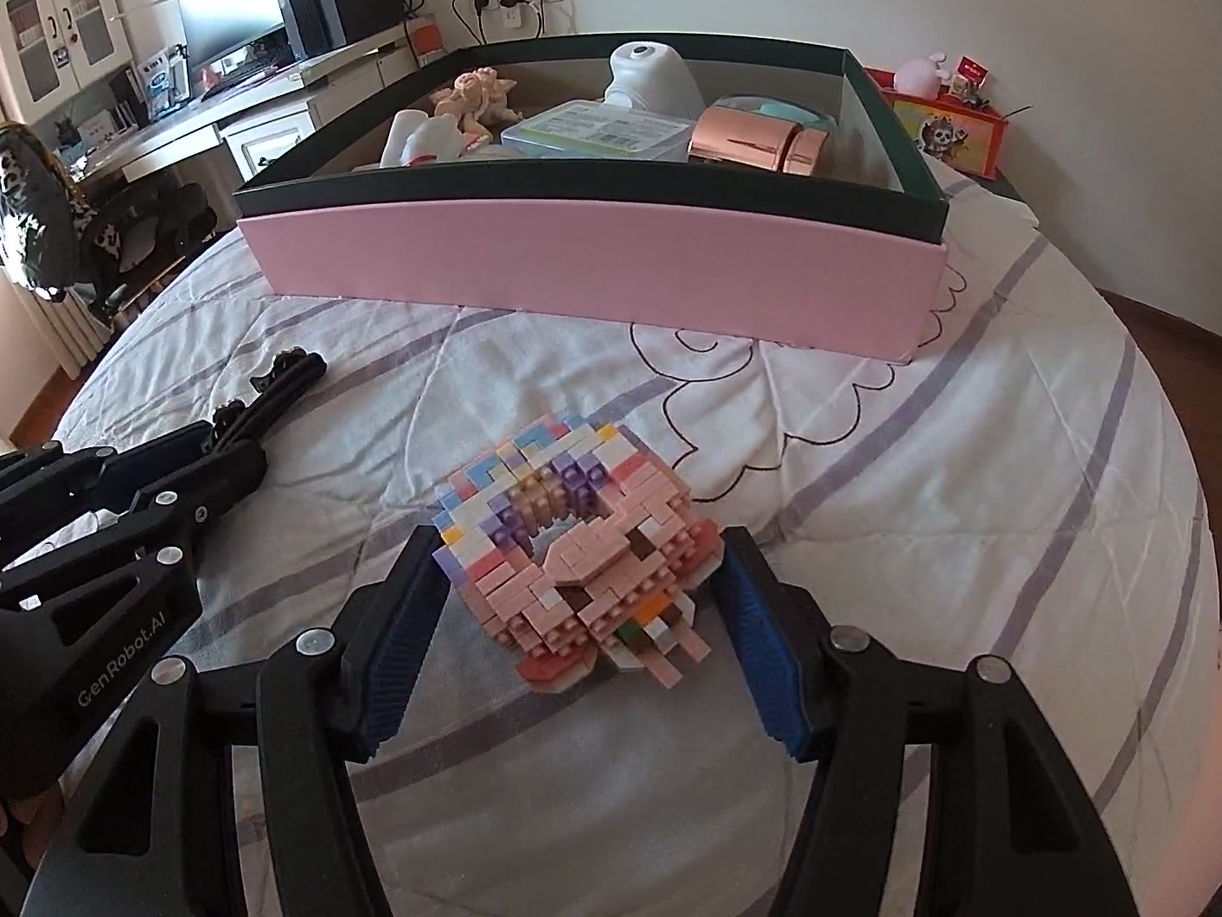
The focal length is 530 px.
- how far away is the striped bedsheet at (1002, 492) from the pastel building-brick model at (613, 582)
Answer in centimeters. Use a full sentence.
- Going straight from the pastel building-brick model at (613, 582) to the striped bedsheet at (1002, 492) covers 11.7 cm.
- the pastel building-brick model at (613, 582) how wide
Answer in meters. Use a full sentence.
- The pastel building-brick model at (613, 582) is roughly 0.048 m across.
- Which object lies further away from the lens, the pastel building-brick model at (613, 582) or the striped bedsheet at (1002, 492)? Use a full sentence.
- Checking the pastel building-brick model at (613, 582) against the striped bedsheet at (1002, 492), the farther from the camera turns out to be the striped bedsheet.
